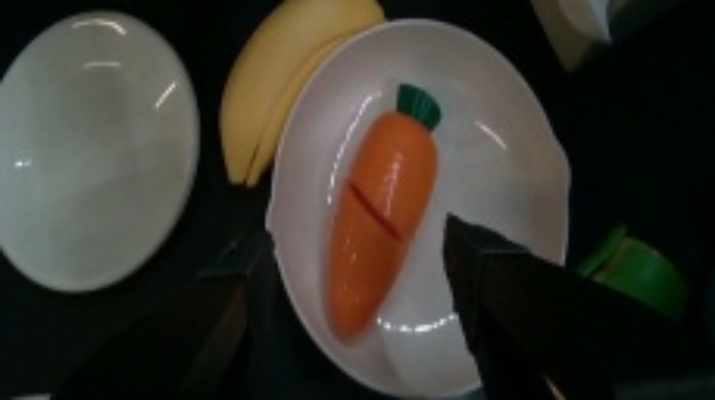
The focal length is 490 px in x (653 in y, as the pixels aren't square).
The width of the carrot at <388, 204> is 3.2 centimetres.
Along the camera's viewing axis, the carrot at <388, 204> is 19.5 centimetres out.
